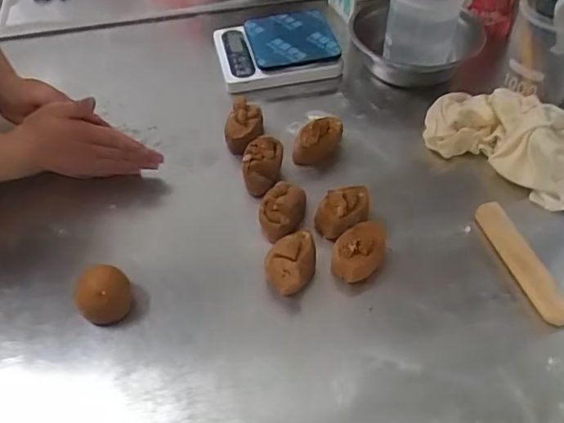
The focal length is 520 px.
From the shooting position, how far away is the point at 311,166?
662 mm

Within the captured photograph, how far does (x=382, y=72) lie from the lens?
2.399 ft

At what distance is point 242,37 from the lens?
0.784 m

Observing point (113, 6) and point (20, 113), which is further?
point (113, 6)

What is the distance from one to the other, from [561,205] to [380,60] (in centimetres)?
30.2

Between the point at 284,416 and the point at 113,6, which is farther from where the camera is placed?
the point at 113,6

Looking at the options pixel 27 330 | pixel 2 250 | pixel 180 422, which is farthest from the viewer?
pixel 2 250

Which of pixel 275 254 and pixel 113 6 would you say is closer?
pixel 275 254

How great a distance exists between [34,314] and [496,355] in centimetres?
45.4

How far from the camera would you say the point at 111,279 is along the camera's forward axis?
50.1 cm

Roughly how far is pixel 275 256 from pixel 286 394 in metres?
0.132

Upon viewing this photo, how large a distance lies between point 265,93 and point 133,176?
0.231m

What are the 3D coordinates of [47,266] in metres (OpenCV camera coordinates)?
(-0.257, 0.060, 0.566)

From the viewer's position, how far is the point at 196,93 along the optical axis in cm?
78.0

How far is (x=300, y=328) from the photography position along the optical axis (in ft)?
1.714

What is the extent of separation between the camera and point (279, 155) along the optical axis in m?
0.612

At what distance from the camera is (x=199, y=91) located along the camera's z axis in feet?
2.542

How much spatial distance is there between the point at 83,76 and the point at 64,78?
0.033 meters

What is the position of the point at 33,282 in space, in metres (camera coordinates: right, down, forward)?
(-0.266, 0.076, 0.553)

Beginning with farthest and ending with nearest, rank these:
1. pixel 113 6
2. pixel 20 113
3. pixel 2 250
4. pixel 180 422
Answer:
pixel 113 6 → pixel 20 113 → pixel 2 250 → pixel 180 422

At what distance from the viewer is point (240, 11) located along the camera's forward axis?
0.862 m

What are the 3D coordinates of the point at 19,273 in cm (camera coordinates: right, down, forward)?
(-28.6, 6.7, 56.2)

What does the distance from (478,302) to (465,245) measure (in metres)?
0.071
